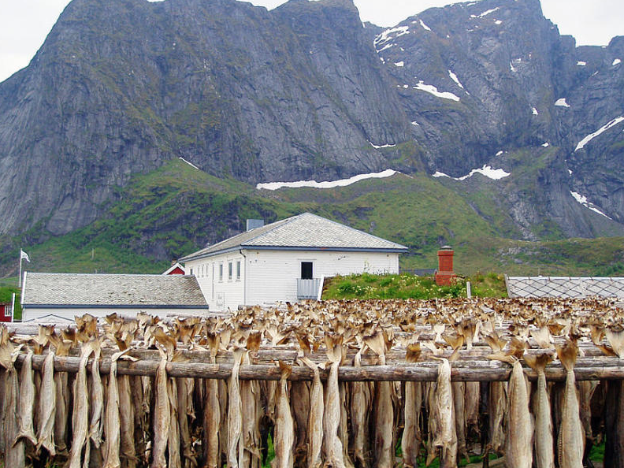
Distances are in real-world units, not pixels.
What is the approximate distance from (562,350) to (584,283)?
1316cm

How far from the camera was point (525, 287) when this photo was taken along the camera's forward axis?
16.2 metres

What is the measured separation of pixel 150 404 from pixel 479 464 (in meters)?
7.64

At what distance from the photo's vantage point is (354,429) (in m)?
4.32

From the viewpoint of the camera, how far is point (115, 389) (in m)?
4.19

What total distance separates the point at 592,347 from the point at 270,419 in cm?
238

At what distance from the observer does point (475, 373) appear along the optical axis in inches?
150

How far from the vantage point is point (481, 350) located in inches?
168

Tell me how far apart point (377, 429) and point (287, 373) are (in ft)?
2.82

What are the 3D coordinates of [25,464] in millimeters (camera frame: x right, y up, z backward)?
(-2106, -1696, -4390)

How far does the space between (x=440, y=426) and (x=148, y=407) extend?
2.28 meters

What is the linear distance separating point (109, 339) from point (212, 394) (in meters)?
1.11

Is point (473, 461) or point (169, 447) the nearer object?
point (169, 447)

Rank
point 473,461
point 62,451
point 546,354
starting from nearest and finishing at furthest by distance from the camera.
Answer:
point 546,354 < point 62,451 < point 473,461

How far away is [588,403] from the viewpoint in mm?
4286

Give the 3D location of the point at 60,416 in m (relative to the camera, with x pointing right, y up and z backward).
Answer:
(-1.88, -1.36, -4.46)

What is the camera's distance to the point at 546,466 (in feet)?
12.3

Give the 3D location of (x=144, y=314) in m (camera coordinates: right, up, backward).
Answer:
(-1.64, -0.79, -5.88)

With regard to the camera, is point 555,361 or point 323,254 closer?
point 555,361

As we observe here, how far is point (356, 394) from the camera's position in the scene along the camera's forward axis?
4310mm

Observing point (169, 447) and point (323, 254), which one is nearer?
point (169, 447)

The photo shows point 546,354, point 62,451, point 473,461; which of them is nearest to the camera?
point 546,354

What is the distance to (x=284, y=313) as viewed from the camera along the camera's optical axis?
8477 mm
